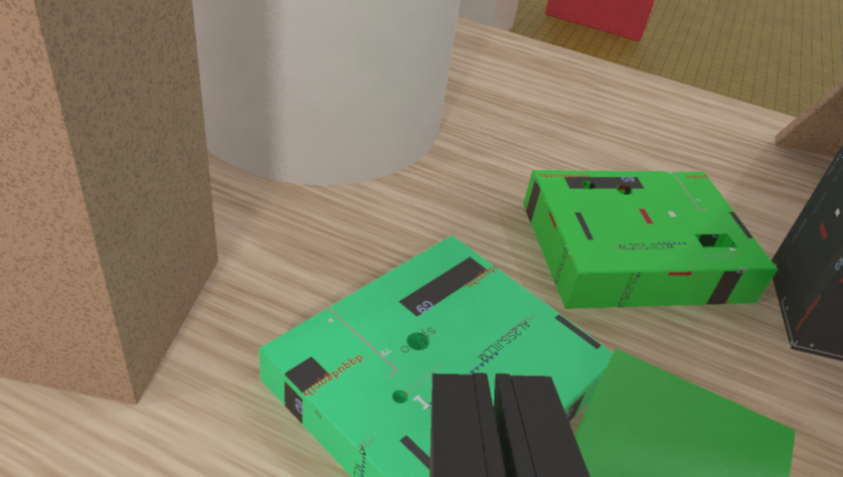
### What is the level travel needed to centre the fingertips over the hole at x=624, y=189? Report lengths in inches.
6.9

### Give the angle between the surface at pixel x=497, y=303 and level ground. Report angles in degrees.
0

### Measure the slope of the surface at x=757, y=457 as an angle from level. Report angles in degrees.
0

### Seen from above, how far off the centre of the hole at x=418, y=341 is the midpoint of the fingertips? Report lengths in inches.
2.9

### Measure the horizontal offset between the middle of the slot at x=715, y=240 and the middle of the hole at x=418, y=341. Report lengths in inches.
4.8

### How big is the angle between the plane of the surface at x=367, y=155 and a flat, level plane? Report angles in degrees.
89

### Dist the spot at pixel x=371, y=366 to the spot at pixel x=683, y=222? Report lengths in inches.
5.3

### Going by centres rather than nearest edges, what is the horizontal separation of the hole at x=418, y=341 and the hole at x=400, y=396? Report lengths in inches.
0.8

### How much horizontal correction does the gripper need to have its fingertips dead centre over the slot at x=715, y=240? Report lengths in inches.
6.6

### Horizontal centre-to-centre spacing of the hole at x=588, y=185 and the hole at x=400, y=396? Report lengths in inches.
4.9

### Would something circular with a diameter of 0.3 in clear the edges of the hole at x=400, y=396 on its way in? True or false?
False

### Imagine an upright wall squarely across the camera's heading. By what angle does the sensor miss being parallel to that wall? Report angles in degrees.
41

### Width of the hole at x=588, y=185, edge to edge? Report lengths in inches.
0.2

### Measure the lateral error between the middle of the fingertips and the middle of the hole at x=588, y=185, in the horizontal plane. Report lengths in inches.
6.7

